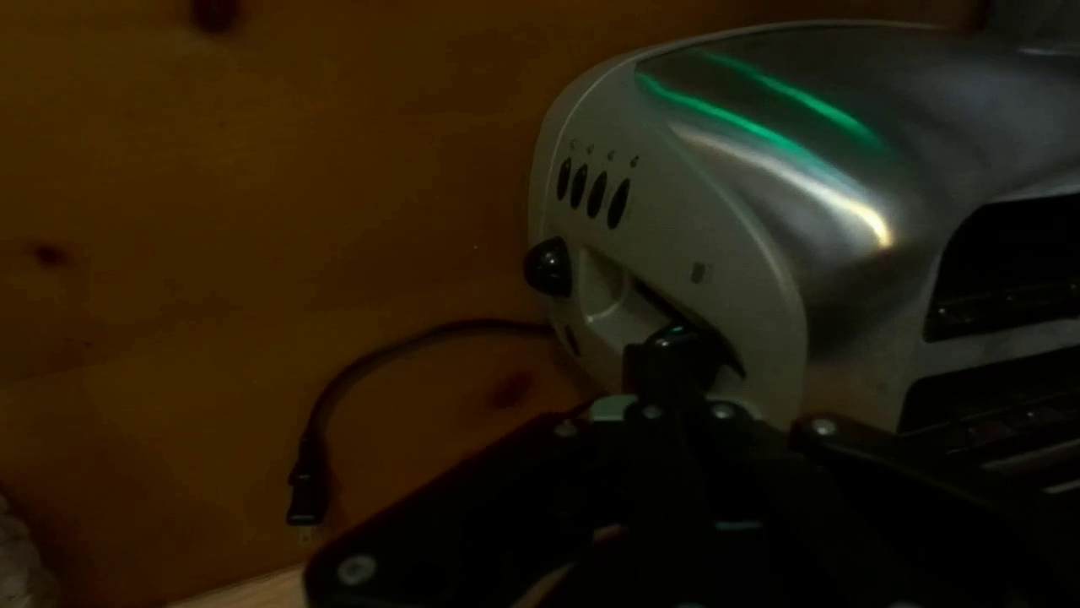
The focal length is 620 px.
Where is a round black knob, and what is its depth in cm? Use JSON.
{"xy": [545, 264], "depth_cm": 25.1}
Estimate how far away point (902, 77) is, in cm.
21.1
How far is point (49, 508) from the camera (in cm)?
31.0
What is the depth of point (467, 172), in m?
0.301
